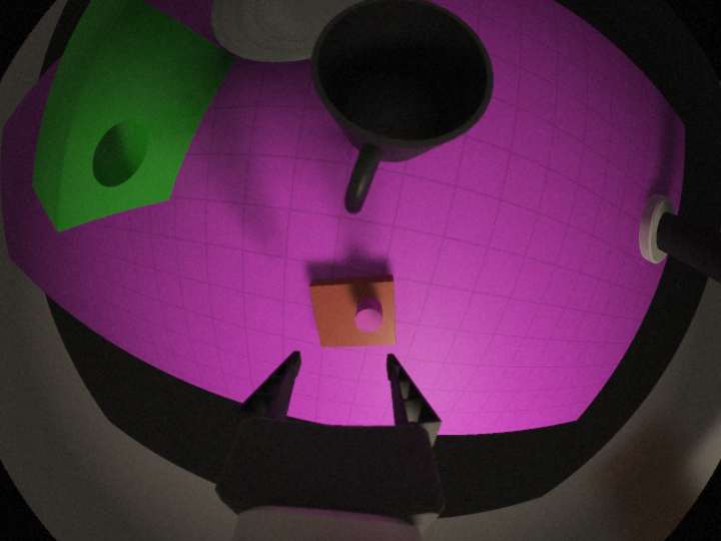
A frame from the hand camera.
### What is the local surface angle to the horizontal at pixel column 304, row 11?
0°

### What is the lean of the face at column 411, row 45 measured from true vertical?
0°

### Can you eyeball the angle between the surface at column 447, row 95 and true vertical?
0°

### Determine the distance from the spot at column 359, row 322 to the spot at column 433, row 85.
182mm

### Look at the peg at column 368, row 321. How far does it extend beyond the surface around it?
20mm

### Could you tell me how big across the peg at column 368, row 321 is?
21mm

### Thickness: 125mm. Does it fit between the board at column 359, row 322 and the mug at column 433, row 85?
no

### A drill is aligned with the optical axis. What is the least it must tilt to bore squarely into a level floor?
21°

